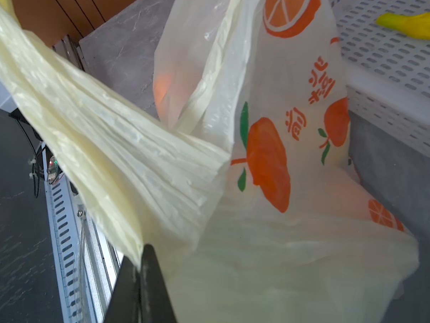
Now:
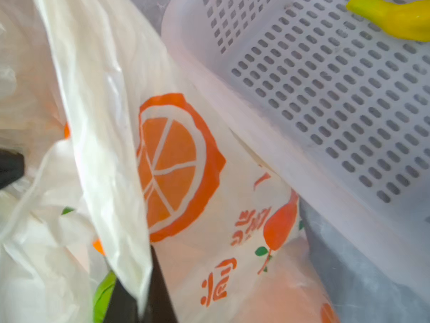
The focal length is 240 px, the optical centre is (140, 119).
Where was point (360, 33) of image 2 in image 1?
[390, 39]
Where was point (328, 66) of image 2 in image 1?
[366, 59]
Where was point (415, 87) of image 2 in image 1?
out of view
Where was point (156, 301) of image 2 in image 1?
on the gripper
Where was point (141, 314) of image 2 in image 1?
on the gripper
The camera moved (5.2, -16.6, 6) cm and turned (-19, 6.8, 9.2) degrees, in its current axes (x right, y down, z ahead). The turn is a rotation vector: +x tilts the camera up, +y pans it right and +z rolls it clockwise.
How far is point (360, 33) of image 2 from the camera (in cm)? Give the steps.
Match in image 1: (390, 39)
Lens distortion: small, but non-square pixels can throw off triangulation
Depth ≈ 22.2 cm
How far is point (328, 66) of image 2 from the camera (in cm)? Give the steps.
Match in image 1: (366, 59)
Lens distortion: small
Without the rotation = (366, 59) rotated by (19, -6.8, -9.2) degrees = (331, -63)
Disparity in y = -63 − 66 = -129 px
Pixels from centre = -63 − 119 = -182 px
Depth = (focal length × move down − pixels from centre × move ahead) / disparity = (240 × (-16.6) − (-182) × 6) / (-129) = (-3984 − (-1092)) / (-129) = -2892 / (-129) = 22.4 cm
